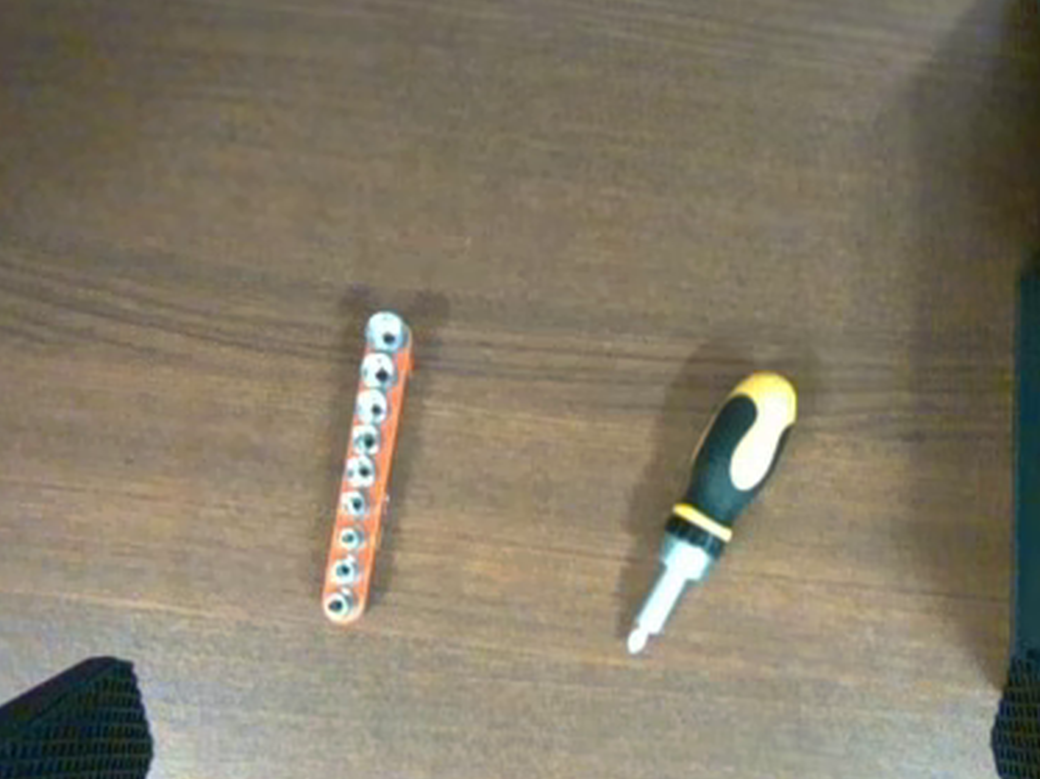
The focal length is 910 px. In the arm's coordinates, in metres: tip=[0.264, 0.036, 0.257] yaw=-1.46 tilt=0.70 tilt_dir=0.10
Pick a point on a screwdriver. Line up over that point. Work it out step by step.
Screwdriver: pixel (752, 424)
Going straight down, the gripper lands at: (563, 630)
Offset right in the picture ≈ 0.071 m
Offset up in the picture ≈ 0.078 m
Picture right, in the arm's axes = (cos(yaw), sin(yaw)) = (cos(-1.46), sin(-1.46)) = (0.111, -0.994)
Picture up, in the arm's axes = (-sin(yaw), cos(yaw)) = (0.994, 0.111)
Move = offset right × picture right + offset up × picture up = 0.071 × (0.111, -0.994) + 0.078 × (0.994, 0.111) = (0.085, -0.062) m
New position = tip + move = (0.264, 0.036) + (0.085, -0.062) = (0.349, -0.026) m
Distance to move = √(0.085² + (-0.062)²) = 0.105 m
Lined up to begin with (within 0.02 m)? 0.105 ≥ 0.02, so no
